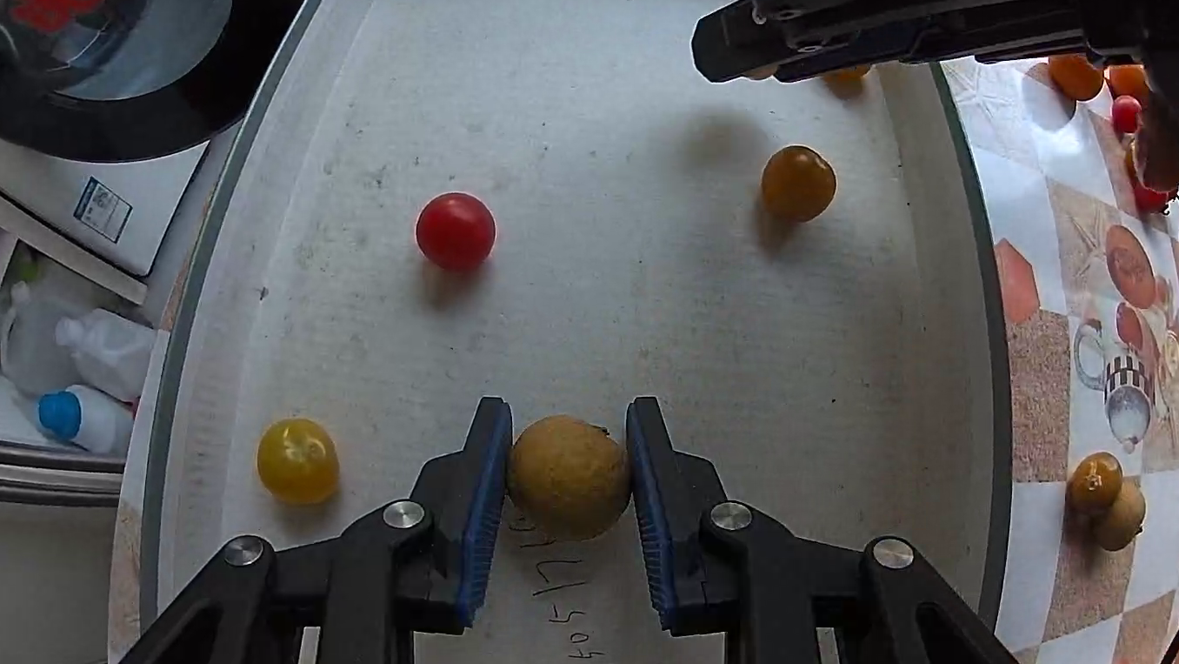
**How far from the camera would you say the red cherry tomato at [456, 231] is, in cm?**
13.2 centimetres.

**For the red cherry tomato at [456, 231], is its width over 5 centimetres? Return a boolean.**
False

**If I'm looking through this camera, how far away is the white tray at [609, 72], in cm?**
17.0 centimetres.

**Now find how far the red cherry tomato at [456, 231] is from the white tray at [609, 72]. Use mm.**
80 millimetres.

